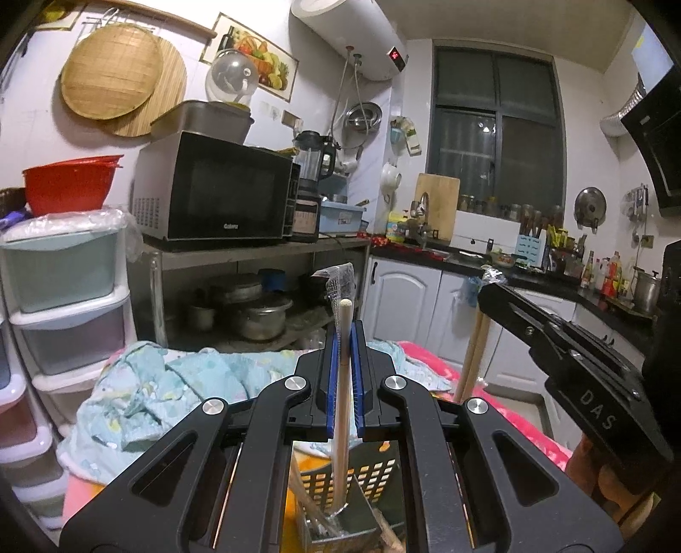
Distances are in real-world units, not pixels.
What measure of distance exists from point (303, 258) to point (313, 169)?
2.294ft

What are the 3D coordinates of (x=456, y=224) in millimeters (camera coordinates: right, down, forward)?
(840, -335, 1747)

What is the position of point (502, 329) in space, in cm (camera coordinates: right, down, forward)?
(86.9, 31.3, 119.3)

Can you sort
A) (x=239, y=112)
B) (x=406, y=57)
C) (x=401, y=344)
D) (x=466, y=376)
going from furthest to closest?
(x=406, y=57)
(x=401, y=344)
(x=239, y=112)
(x=466, y=376)

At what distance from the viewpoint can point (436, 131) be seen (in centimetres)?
185.6

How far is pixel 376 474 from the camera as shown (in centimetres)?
21.1

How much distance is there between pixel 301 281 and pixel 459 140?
1.68 m

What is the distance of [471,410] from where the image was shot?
2.38 inches

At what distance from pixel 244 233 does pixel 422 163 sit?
159.2cm

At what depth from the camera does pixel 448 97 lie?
5.679ft

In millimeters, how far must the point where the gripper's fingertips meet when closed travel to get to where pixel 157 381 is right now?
412

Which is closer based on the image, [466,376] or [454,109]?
[466,376]

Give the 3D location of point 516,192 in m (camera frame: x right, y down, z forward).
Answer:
(1.318, -0.588, 1.588)

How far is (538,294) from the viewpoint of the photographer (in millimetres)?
1078

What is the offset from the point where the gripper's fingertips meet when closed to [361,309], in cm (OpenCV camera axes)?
(12.3, 18.8, 140.9)

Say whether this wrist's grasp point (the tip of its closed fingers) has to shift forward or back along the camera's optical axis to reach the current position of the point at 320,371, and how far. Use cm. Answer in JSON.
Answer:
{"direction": "back", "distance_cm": 4.1}

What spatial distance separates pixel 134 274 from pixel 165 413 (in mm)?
670

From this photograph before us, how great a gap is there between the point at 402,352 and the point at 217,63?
4.044 ft

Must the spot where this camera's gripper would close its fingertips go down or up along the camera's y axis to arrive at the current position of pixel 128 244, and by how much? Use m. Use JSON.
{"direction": "up", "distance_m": 0.095}

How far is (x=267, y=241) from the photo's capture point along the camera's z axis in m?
0.83

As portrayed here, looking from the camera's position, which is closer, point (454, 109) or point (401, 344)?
point (401, 344)

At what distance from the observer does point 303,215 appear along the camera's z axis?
3.110 ft

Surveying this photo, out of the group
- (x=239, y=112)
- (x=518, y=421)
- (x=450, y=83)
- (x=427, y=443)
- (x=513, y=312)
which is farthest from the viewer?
(x=450, y=83)

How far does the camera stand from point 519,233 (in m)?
1.53

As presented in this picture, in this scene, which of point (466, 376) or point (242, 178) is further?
point (242, 178)

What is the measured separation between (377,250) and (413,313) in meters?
0.41

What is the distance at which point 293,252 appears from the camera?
888 mm
